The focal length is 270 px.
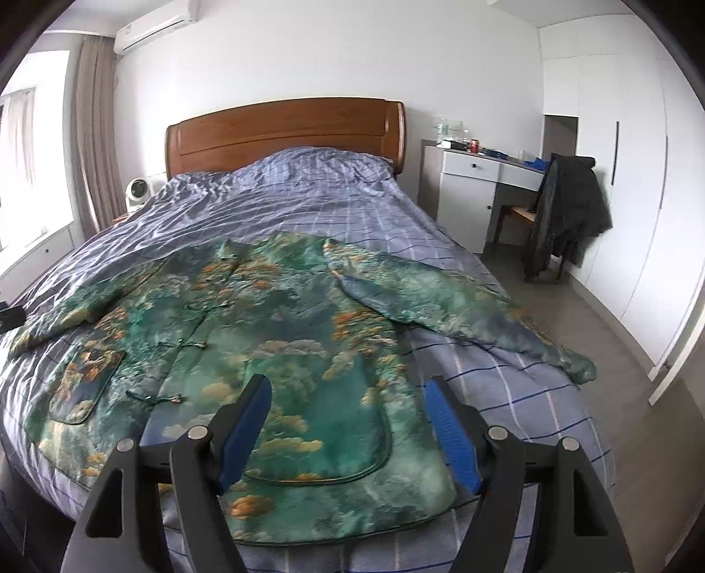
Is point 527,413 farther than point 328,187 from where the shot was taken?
No

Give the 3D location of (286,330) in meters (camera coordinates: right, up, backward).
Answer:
(-0.076, -0.032, -0.325)

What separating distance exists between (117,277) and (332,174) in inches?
47.01

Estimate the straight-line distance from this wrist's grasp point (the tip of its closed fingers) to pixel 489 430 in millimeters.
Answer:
73

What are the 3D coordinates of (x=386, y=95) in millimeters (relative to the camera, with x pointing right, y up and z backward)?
(274, 1511, -1506)

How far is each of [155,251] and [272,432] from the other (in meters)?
0.64

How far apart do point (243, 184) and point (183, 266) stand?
1.09m

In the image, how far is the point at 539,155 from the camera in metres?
1.69

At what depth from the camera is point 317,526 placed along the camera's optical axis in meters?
0.14

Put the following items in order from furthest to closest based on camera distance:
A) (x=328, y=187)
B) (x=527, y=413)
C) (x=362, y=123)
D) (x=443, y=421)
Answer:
(x=362, y=123), (x=328, y=187), (x=527, y=413), (x=443, y=421)

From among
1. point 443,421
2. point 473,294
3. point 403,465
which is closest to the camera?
point 443,421

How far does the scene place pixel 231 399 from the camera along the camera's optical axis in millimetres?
229

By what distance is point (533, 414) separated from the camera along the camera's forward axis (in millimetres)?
218

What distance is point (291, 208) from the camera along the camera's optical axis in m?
0.92

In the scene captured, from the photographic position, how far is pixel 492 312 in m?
0.33

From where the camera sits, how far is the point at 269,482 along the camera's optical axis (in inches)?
6.63

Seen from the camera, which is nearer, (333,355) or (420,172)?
(333,355)

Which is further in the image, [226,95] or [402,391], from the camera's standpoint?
[226,95]

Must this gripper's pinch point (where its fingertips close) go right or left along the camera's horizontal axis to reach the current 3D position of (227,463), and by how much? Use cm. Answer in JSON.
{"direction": "left", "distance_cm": 3.6}

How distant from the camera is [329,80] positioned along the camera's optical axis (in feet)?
4.68

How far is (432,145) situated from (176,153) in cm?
194.7

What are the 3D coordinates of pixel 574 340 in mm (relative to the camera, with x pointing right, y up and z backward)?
(1239, -195, -1088)

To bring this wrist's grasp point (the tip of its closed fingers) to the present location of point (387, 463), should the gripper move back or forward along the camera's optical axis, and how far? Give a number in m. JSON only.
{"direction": "forward", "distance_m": 0.052}

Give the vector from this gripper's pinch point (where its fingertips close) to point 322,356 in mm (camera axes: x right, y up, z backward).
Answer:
(-28, -18, -150)

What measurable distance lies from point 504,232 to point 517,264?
0.35 metres

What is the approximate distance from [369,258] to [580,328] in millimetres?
1525

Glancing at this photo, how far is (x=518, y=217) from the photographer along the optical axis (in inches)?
63.78
